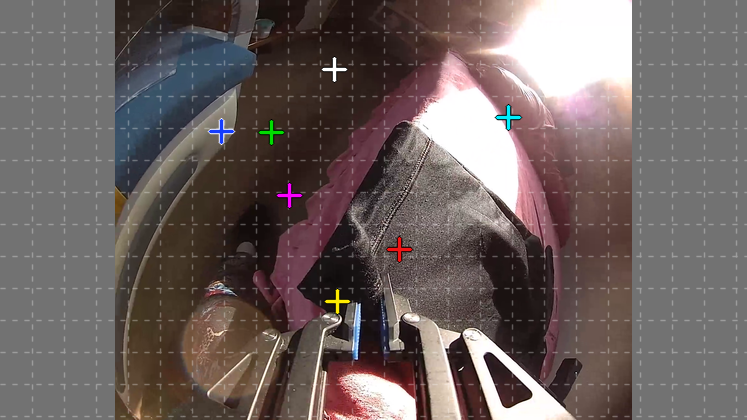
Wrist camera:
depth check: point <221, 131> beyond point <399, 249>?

yes

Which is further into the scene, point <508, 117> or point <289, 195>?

point <508, 117>

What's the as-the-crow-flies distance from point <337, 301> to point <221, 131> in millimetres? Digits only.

585

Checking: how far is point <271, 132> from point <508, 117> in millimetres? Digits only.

1195

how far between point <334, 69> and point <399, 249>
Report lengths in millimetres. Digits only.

1184

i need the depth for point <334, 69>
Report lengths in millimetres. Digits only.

862

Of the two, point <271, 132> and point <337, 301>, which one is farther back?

point <271, 132>

